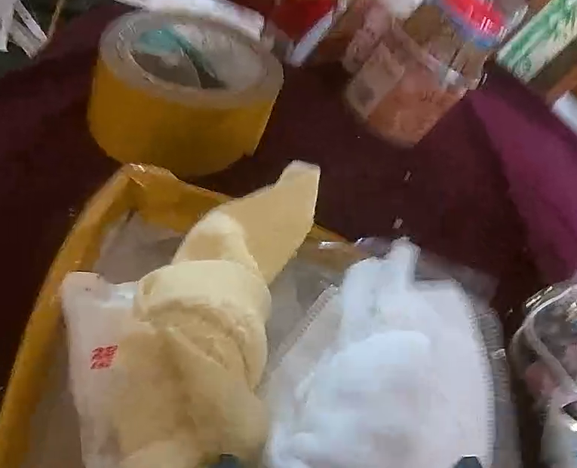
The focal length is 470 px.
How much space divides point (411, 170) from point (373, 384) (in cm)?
26.2

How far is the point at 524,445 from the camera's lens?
243 millimetres

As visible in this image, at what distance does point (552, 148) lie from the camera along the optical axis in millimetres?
596

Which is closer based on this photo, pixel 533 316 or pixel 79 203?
pixel 79 203

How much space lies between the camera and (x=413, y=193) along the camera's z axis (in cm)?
34.3

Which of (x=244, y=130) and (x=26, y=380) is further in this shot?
(x=244, y=130)

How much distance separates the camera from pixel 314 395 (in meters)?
0.128

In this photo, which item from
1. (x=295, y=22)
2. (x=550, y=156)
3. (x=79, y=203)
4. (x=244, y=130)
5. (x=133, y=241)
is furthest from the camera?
(x=550, y=156)

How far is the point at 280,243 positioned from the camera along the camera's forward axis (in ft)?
0.599

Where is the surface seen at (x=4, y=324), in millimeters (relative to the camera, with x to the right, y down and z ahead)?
(-120, 30, 166)

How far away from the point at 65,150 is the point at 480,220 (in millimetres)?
315

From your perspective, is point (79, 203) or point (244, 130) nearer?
point (79, 203)

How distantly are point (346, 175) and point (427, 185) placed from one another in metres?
0.081

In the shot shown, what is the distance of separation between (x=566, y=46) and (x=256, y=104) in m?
1.412

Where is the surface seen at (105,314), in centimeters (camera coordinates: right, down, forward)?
(-6.1, 2.4, 14.3)

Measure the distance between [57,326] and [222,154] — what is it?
0.490ft

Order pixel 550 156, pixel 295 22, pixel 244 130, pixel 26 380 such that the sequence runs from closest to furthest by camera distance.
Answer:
pixel 26 380, pixel 244 130, pixel 295 22, pixel 550 156

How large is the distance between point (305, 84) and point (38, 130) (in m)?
0.210

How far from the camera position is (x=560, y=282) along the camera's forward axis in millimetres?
383

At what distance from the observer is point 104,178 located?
9.12 inches

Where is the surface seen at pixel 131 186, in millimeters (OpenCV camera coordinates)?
(-63, -21, 181)

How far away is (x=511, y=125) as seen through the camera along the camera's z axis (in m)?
0.552

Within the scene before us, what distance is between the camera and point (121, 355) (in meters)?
0.131
